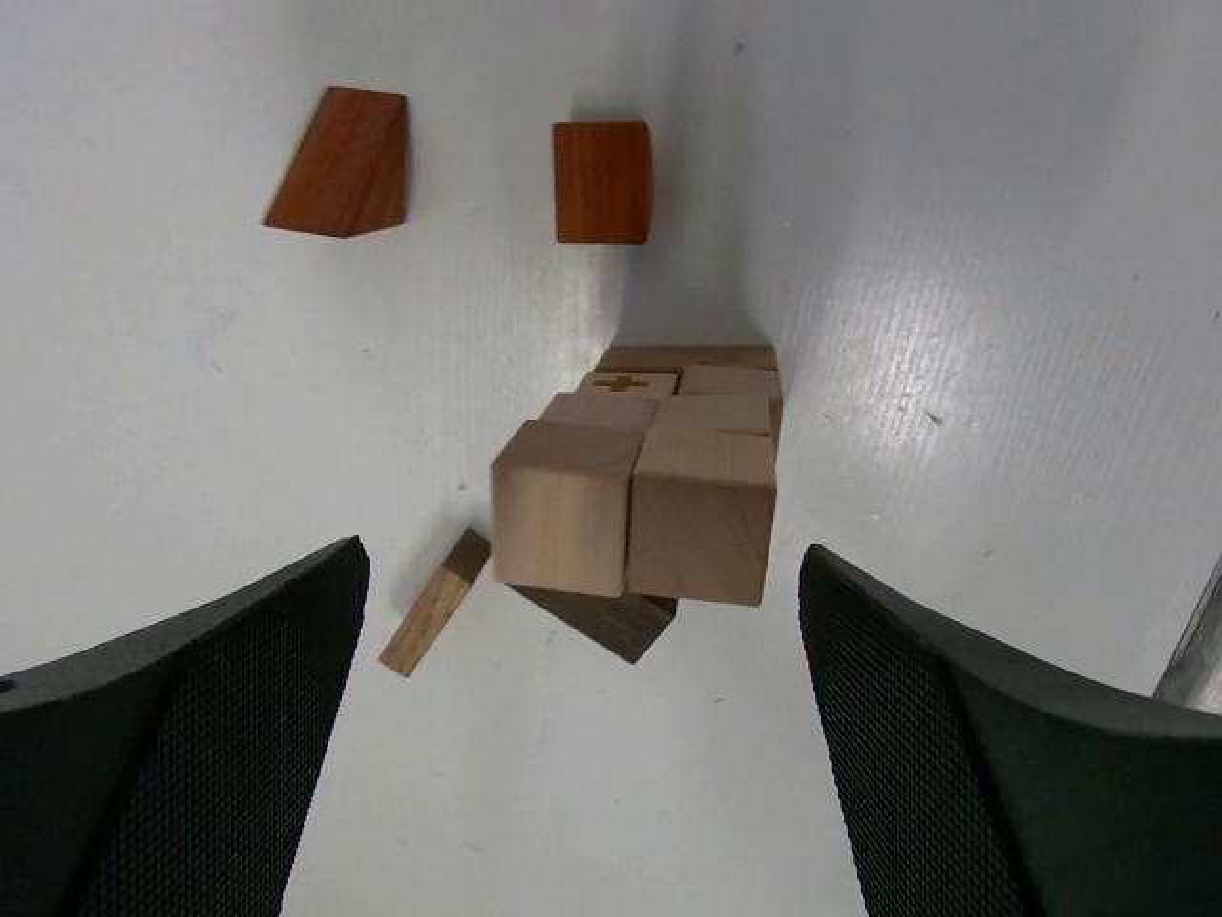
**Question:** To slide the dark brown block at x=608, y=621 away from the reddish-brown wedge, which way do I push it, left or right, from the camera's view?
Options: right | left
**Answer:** right

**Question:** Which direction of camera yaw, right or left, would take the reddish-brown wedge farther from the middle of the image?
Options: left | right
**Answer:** right

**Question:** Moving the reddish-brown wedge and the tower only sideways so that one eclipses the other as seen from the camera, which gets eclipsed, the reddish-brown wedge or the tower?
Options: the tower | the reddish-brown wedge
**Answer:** the reddish-brown wedge

